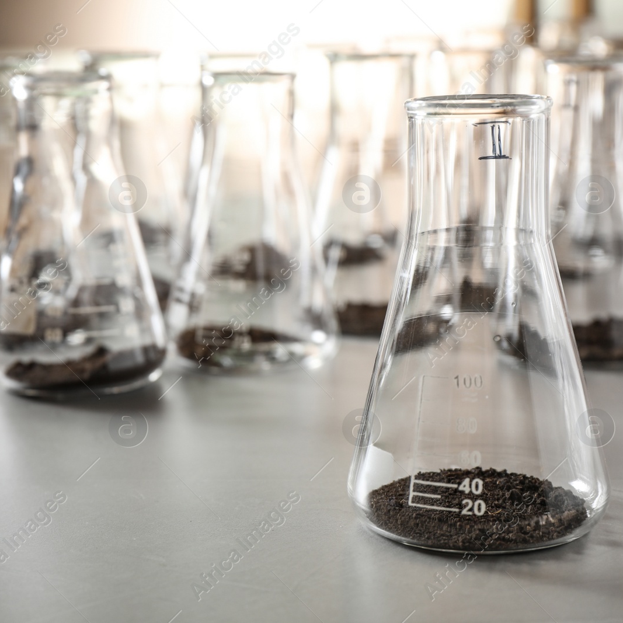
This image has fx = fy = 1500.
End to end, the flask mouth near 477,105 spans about 0.037 meters.
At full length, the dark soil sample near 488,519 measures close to 0.055 meters.
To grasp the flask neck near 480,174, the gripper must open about 0.035 meters.
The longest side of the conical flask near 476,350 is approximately 0.118 meters.
